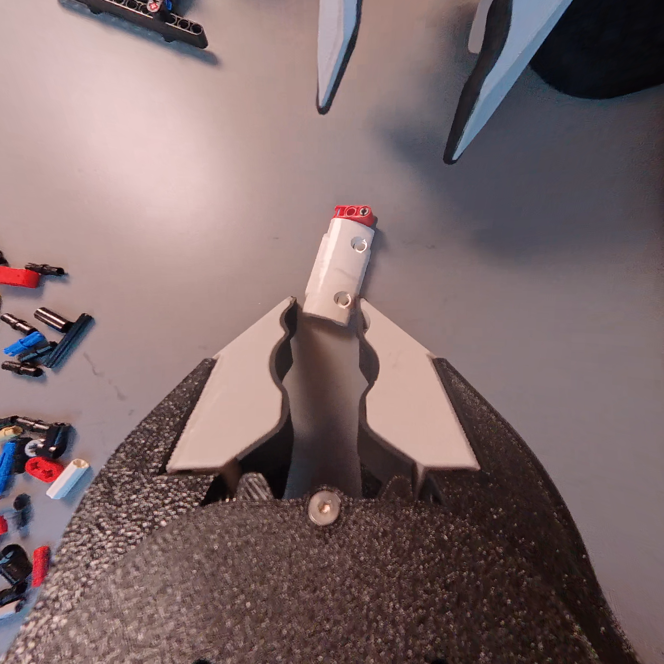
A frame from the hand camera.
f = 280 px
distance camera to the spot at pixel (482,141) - 18cm
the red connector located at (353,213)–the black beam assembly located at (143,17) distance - 17cm
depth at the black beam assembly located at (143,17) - 16cm
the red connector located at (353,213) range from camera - 15cm
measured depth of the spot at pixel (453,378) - 9cm
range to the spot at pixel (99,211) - 16cm
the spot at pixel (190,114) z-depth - 17cm
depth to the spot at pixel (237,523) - 5cm
